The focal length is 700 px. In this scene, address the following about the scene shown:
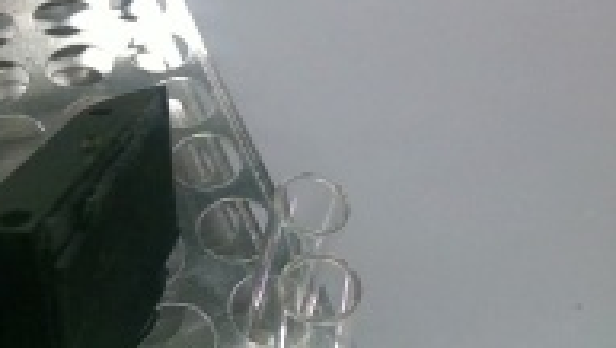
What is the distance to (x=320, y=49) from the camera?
33.3 cm

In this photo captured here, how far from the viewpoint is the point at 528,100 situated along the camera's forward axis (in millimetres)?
325

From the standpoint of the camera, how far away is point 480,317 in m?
0.253

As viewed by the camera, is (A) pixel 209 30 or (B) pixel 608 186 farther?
(A) pixel 209 30

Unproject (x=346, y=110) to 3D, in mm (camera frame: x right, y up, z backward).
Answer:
(18, 29, -310)

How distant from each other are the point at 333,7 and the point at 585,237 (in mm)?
168

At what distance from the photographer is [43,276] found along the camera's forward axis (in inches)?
2.52

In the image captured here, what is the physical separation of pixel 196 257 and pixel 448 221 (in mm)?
133

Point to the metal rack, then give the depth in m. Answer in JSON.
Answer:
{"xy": [4, 55], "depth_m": 0.209}

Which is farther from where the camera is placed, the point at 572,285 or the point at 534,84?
the point at 534,84

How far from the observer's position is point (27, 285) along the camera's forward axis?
6.5 cm

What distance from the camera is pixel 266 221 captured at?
18.2cm

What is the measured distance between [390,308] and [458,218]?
50 millimetres

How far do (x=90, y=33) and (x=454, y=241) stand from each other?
0.153 m

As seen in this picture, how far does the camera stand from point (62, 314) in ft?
0.217

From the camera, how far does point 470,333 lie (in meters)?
0.248

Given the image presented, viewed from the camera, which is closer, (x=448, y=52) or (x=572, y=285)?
(x=572, y=285)

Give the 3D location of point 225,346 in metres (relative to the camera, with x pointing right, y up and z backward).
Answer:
(-0.018, -0.038, -0.160)
